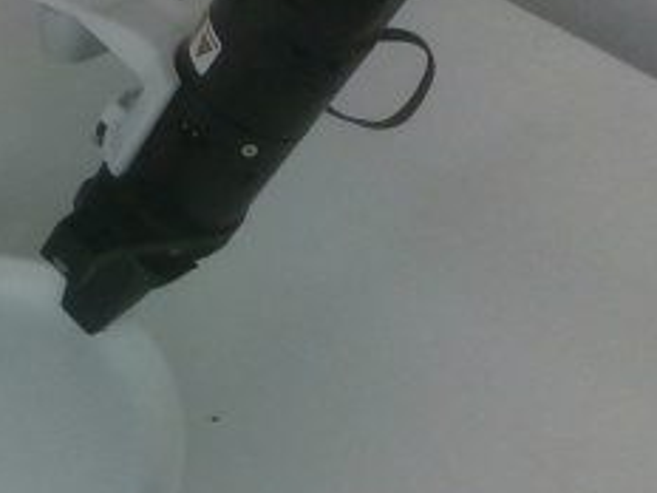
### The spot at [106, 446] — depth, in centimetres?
57.9 cm

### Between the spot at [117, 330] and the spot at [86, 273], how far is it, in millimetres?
99 mm

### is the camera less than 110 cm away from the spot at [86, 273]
yes

